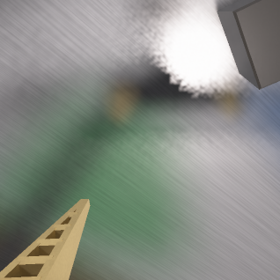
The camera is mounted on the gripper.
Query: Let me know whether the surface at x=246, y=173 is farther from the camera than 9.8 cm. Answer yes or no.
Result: Yes
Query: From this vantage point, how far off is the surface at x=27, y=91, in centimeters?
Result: The depth is 17.1 cm.
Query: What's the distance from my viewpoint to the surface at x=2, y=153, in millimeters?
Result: About 194 mm.
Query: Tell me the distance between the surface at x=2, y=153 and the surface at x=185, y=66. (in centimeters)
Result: I get 14.0 cm.
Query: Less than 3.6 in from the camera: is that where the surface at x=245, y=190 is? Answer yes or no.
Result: No
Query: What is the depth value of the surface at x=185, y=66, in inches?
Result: Maybe 6.1 in.
